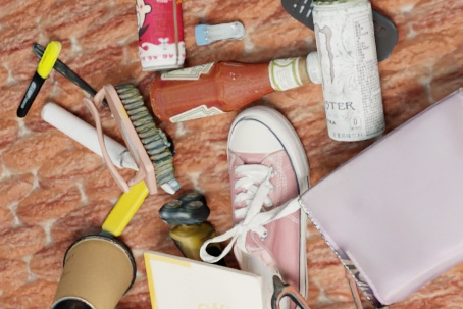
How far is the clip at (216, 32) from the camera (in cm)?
107.0
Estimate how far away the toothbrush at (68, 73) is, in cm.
118.0
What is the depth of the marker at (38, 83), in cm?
120.5
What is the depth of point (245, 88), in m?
1.01
